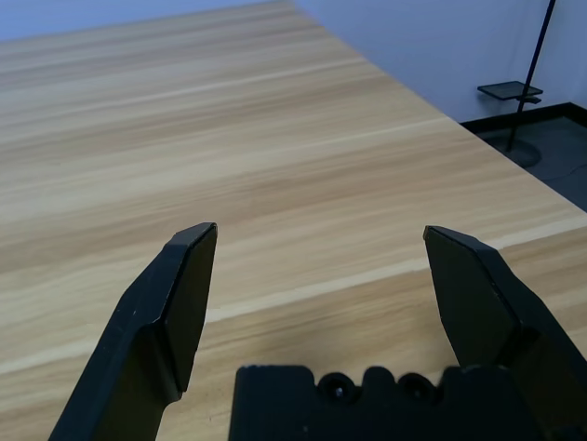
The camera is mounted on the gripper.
closest to cam between the spot at pixel x=425, y=221 and the spot at pixel x=345, y=331?
Answer:
the spot at pixel x=345, y=331
What's the range from the camera to the spot at pixel x=192, y=135?
Answer:
~37.3cm
I need to know which of the spot at pixel x=553, y=363 and the spot at pixel x=376, y=295 is farther from the camera.
Answer:
the spot at pixel x=376, y=295
How far from the spot at pixel x=425, y=221 is the spot at pixel x=345, y=331?
Answer:
~9.9cm
What's the camera's distance to the spot at pixel x=427, y=193?
Answer:
~25.9cm
I'd like the distance from the camera to the spot at pixel x=352, y=220.
Answer:
~24.6cm
distance the spot at pixel x=352, y=220 and the spot at pixel x=553, y=363
Answer:
~17.6cm
